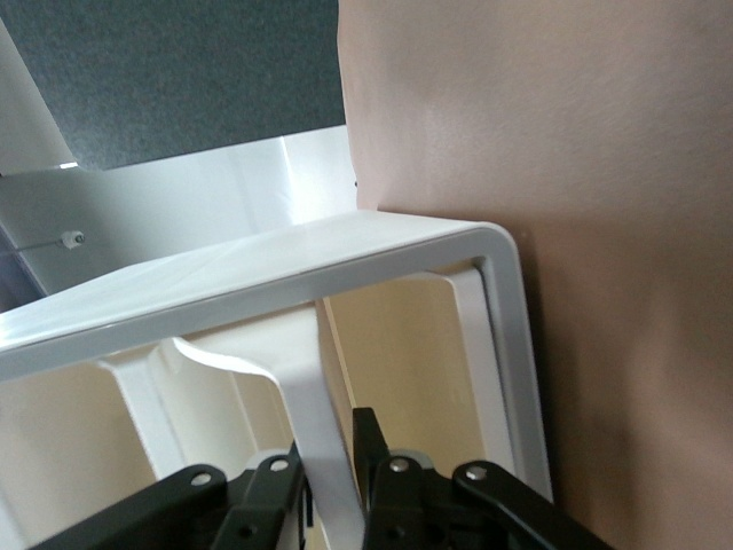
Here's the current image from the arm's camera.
<question>Where along the depth axis is the point at (308,413), counting from the camera? Give it in centimetres. Roughly is fine.</question>
<answer>Approximately 12 centimeters</answer>
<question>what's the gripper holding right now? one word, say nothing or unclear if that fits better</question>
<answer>unclear</answer>
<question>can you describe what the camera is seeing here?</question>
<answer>a white plastic frame or holder with rounded corners and curved dividers inside sits next to a plain brownish surface. two black gripper fingers with metal screws reach in from the bottom edge. a dark grey panel and a pale, shiny surface are visible towards the top left.</answer>
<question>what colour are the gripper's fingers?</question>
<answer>black, with silver screws</answer>
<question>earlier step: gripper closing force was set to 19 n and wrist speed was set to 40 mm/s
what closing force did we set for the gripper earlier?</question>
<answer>19 n</answer>
<question>Tell me which of the spot at pixel (439,292) and the spot at pixel (168,321) sits nearer to the lens.</question>
<answer>The spot at pixel (168,321)</answer>
